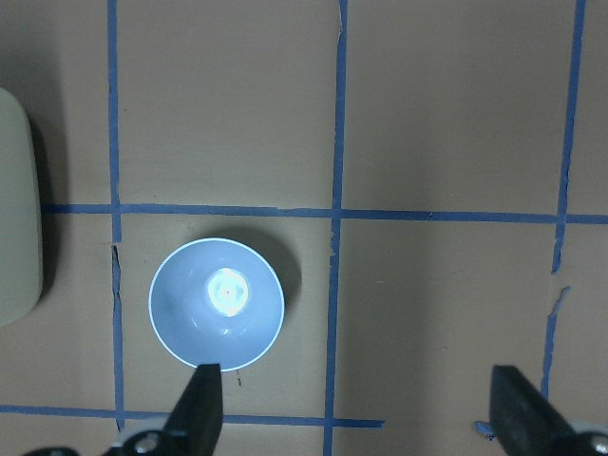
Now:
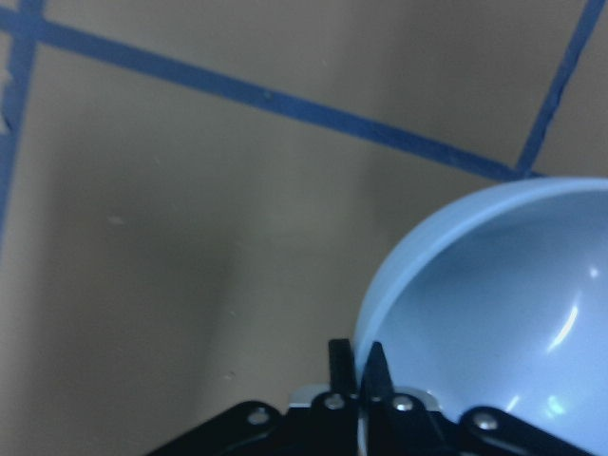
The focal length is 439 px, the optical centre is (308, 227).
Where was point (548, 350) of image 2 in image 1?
out of view
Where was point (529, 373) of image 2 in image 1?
out of view
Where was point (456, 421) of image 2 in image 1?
on the gripper
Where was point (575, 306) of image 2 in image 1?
out of view
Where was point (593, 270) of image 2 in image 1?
out of view
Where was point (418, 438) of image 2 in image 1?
on the gripper
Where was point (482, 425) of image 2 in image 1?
on the gripper
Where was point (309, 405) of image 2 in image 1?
on the gripper
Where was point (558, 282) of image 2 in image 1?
out of view
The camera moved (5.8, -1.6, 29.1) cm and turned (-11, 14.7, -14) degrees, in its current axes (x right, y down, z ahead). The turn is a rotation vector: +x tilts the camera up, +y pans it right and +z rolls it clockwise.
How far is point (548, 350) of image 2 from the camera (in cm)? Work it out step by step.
Same point in image 1: out of view, so can't triangulate
Depth: about 19.1 cm
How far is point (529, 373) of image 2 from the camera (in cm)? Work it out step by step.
Same point in image 1: out of view, so can't triangulate
Depth: about 19.2 cm
